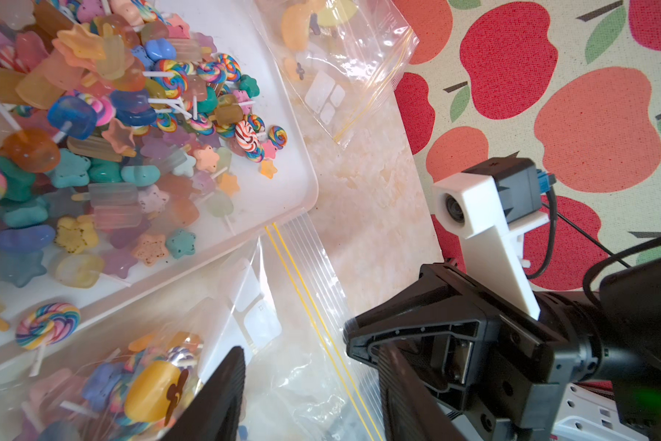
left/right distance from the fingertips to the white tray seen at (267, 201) left by 4.5 cm
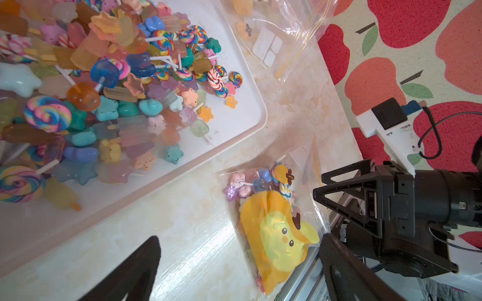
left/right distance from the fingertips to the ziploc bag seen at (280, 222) right by 5.6 cm
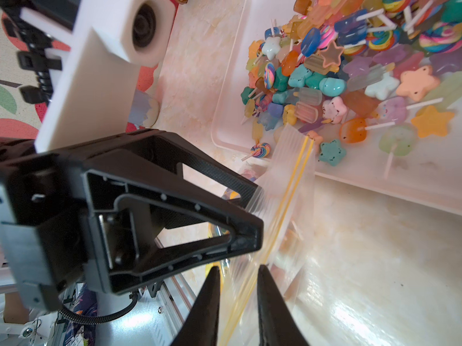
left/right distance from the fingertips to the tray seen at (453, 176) right by 14.6 cm
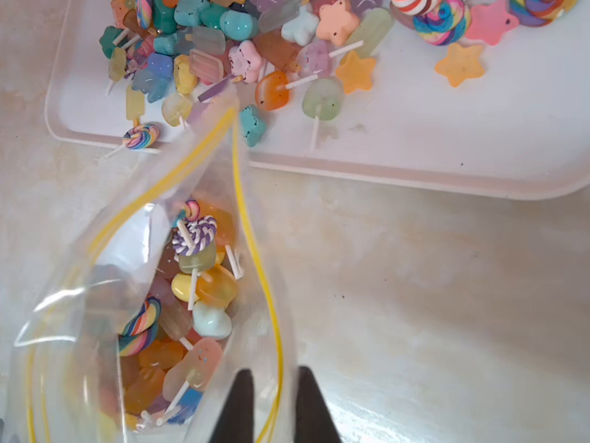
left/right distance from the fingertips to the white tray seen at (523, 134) right by 11.4 cm
